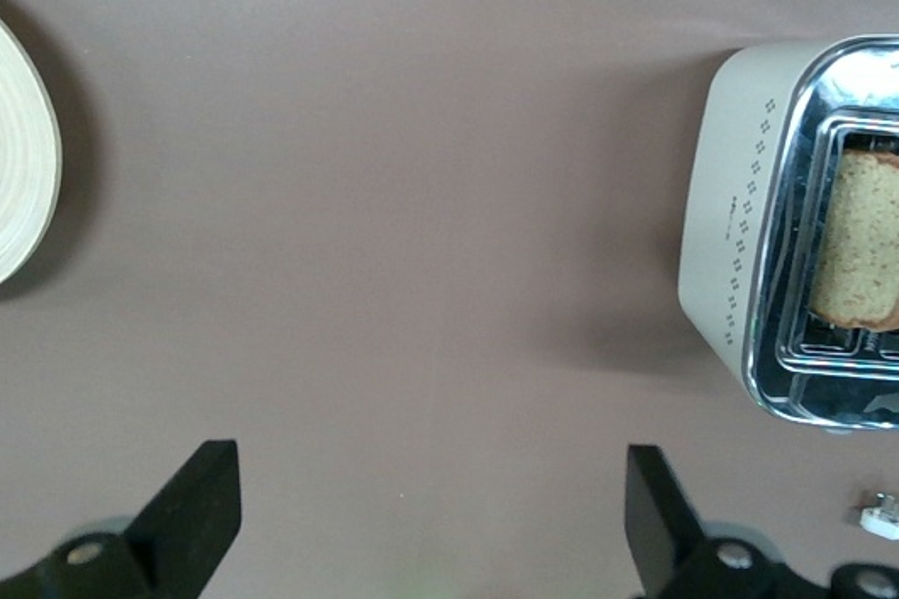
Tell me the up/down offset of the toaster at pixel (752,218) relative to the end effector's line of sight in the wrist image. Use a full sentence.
According to the wrist camera, the toaster at pixel (752,218) sits relative to the claw's center line at 0.031 m up.
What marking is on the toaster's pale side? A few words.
A line of small dark diamond-like motifs
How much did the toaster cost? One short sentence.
The photo can't show what the toaster cost.
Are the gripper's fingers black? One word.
Yes
